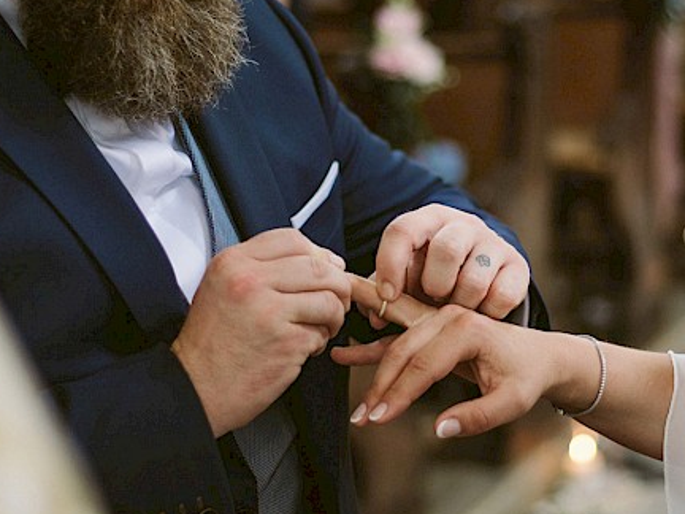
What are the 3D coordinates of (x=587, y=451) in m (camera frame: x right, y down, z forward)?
(0.67, 0.53, 4.17)

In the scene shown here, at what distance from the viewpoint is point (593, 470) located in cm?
487

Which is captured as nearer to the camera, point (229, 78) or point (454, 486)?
point (229, 78)

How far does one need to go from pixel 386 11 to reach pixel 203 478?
2854mm

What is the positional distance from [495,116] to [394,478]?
1.20 meters

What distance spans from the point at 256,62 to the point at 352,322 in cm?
33

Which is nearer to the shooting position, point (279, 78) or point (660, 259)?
point (279, 78)

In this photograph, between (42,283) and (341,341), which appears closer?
(42,283)

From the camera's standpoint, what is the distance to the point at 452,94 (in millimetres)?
4664

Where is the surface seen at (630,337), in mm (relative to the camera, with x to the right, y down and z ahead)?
(1037, 290, 5483)

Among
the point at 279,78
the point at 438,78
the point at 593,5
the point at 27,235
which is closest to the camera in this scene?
the point at 27,235

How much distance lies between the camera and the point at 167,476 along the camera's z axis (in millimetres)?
1454

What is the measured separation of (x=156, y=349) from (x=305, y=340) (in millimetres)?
140

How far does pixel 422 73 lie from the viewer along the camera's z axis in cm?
407

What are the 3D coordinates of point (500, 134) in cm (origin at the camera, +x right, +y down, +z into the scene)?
(48, -37, 464)

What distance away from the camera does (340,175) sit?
191cm

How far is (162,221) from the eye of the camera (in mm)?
1643

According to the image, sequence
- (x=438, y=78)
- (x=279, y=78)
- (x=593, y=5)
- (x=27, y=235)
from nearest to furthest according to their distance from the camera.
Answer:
(x=27, y=235) < (x=279, y=78) < (x=438, y=78) < (x=593, y=5)

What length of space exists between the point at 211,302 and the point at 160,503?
194 mm

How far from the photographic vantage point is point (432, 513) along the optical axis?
176 inches

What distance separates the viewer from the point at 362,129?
6.57ft

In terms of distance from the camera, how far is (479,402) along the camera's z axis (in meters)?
1.65

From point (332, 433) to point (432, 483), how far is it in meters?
3.03
